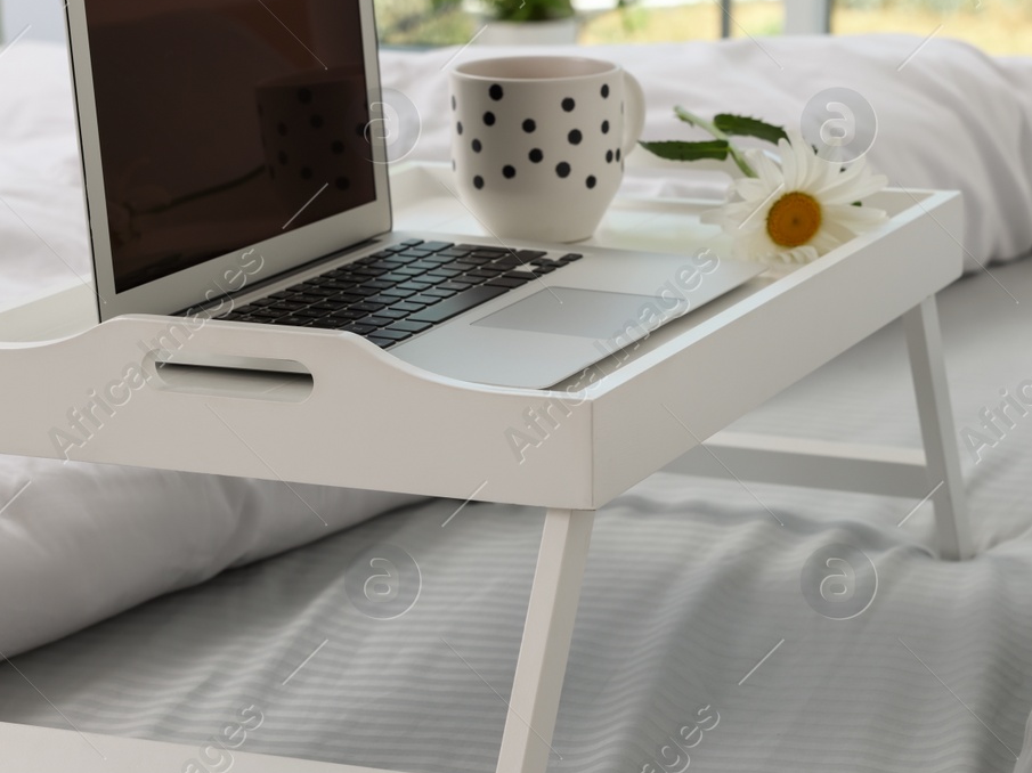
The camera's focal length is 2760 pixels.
> Give me the width of the white polka dot mug, please.
approx. 11cm
> the tray handle cutout vs the white polka dot mug, which is further away
the white polka dot mug
> Please report the distance between the lens and the laptop.
approx. 141cm
